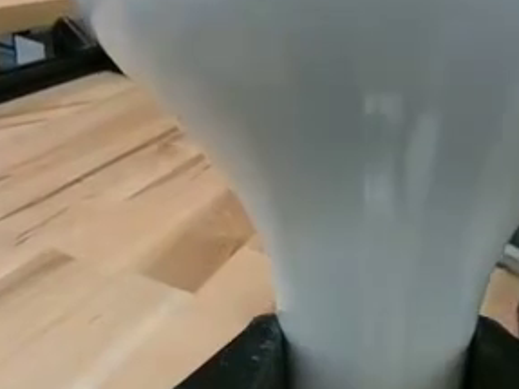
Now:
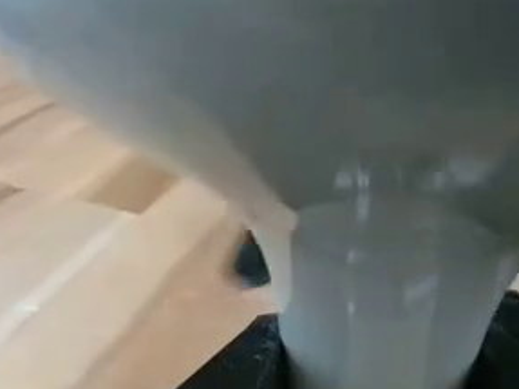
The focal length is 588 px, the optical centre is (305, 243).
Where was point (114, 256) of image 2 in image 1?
[169, 338]
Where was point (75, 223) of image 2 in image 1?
[128, 299]
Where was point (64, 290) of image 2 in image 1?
[117, 374]
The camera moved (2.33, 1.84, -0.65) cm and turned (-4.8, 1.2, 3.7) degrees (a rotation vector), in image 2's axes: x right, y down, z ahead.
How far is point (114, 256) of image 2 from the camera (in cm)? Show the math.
Same point in image 1: (169, 338)
Lens distortion: small
With the camera's turn undone = (169, 338) rotated by (4.8, -1.2, -3.7) degrees = (162, 297)
Parallax in x = 162 − 114 = 48 px
Pixels from centre = 162 − 305 = -143 px
Depth = (focal length × move right − pixels from centre × move ahead) / parallax = (588 × 2.33 − (-143) × (-0.65)) / 48 = (1370.04 − 92.95) / 48 = 1277.09 / 48 = 26.6 cm
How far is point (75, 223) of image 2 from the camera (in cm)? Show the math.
Same point in image 1: (128, 299)
Lens distortion: small
With the camera's turn undone = (128, 299) rotated by (4.8, -1.2, -3.7) degrees = (118, 262)
Parallax in x = 118 − 75 = 43 px
Pixels from centre = 118 − 305 = -187 px
Depth = (focal length × move right − pixels from centre × move ahead) / parallax = (588 × 2.33 − (-187) × (-0.65)) / 43 = (1370.04 − 121.55) / 43 = 1248.49 / 43 = 29.0 cm
